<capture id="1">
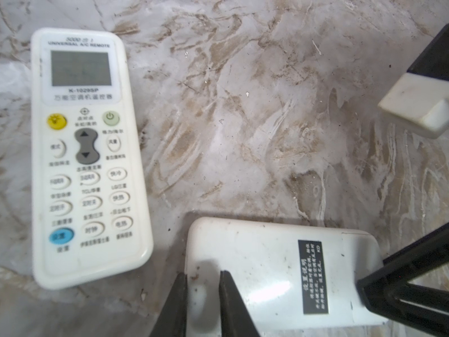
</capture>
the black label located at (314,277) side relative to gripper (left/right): right
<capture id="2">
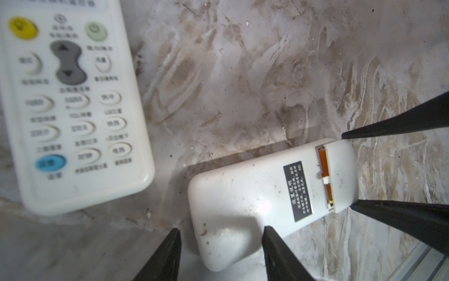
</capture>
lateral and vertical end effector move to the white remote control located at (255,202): 1 in to the right and 1 in up
